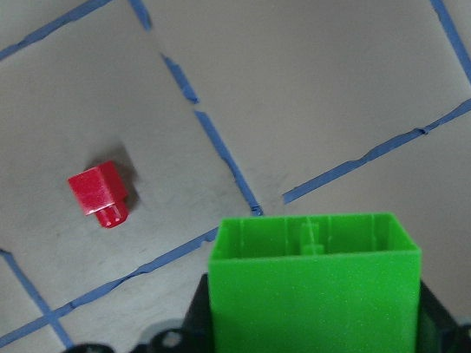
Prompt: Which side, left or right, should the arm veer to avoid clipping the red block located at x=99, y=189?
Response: Right

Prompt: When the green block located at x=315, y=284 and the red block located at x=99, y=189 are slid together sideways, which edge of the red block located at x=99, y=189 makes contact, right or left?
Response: Right

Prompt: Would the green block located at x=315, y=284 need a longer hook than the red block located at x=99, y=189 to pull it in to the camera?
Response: No

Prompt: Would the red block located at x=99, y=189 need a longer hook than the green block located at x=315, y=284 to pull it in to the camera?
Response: Yes

